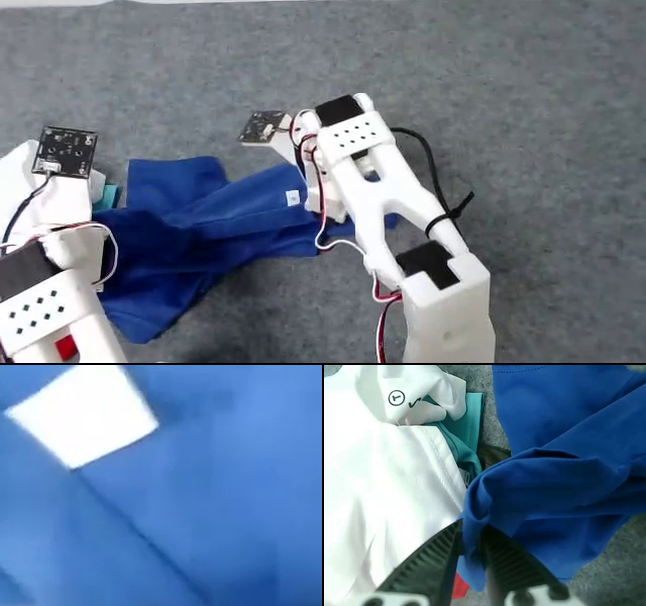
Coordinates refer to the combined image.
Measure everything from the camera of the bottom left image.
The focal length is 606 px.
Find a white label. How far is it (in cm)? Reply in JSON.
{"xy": [83, 411], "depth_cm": 13.2}
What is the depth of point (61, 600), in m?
0.144
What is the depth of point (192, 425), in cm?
13.1
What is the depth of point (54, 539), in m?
0.141
